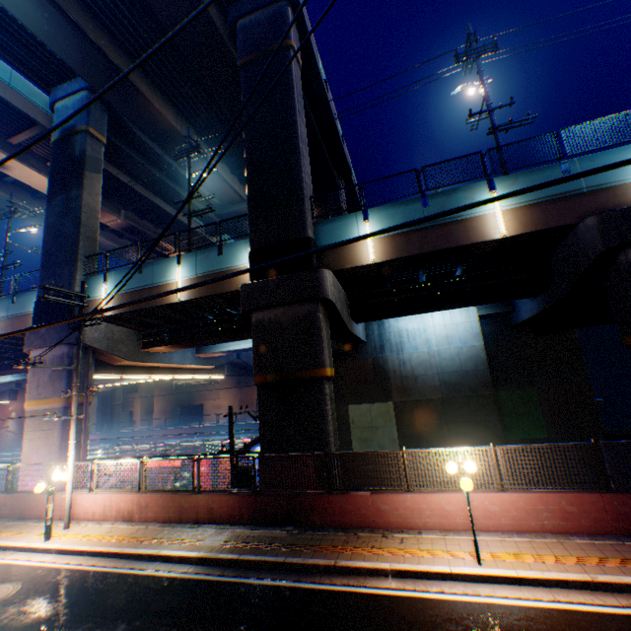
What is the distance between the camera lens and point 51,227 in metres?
19.3

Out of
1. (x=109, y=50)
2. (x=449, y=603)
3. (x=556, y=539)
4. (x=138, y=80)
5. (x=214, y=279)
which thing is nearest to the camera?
(x=214, y=279)

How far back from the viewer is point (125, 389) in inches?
2685

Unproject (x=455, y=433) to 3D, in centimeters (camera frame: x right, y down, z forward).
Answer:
(857, 719, 1925)

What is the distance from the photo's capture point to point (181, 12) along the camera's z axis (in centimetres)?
1666

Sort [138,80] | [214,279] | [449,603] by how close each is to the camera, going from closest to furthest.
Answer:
[214,279] < [449,603] < [138,80]

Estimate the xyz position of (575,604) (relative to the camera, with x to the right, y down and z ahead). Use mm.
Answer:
(5056, 5632, 6141)

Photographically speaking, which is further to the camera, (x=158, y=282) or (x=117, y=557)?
(x=158, y=282)

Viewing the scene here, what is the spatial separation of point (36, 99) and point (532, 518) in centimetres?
3600

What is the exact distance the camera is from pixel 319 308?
43.7 feet

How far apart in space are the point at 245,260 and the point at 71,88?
18851mm

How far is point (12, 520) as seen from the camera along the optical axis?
13.7 m

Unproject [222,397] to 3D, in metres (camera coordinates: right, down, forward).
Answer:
(-17.91, 15.83, 60.66)

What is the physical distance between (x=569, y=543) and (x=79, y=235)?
2516 centimetres

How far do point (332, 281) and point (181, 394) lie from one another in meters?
59.7

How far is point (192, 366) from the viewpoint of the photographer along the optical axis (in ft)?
85.8

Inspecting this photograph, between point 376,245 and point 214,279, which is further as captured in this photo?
point 376,245

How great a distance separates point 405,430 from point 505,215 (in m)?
13.8

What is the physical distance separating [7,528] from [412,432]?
1996 centimetres

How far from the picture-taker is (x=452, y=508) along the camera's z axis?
358 inches

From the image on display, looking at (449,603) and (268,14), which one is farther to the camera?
(268,14)

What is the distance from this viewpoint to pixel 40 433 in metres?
16.5

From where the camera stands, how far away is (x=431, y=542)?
28.0 ft
